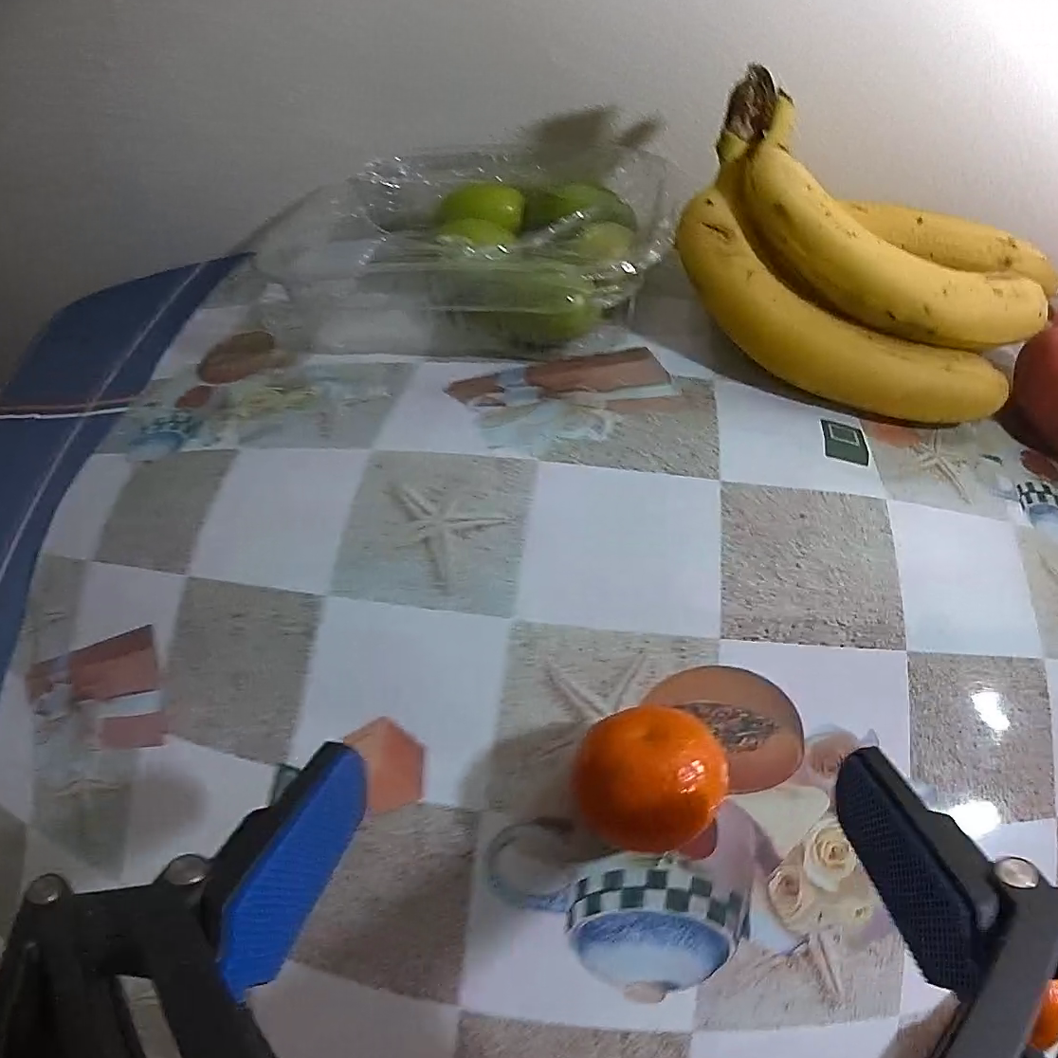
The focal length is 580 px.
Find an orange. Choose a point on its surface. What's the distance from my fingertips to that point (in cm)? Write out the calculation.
Where the fingertips would meet: pixel (594, 729), depth: about 13.1 cm
Orange: pixel (651, 769), depth: about 13.3 cm
Ahead = object depth - fingertip depth = 13.3 - 13.1 = 0.2 cm
Right of the fingertips: about 1.4 cm
Down from the fingertips: about 1.1 cm
Distance = sqrt(ahead^2 + right^2 + down^2) = sqrt(0.2^2 + 1.4^2 + 1.1^2) = 1.8 cm
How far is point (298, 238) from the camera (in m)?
0.239
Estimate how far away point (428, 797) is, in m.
0.160
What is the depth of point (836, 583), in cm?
19.1
